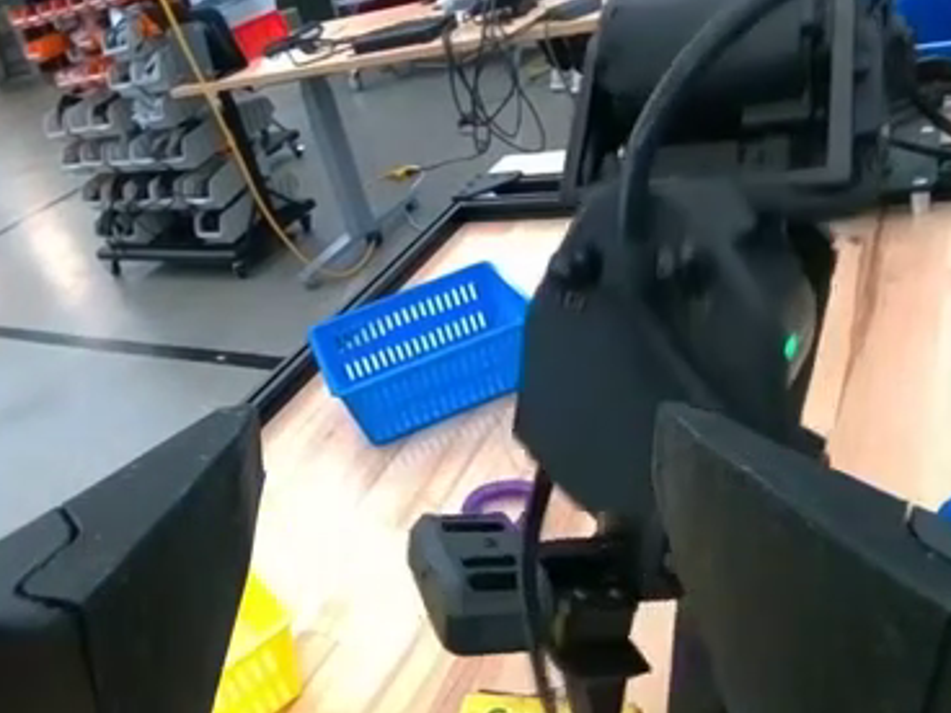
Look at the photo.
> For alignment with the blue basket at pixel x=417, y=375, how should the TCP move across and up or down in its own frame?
0.009 meters to the right, then 0.181 meters down.
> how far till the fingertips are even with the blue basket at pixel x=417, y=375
Approx. 0.412 meters.
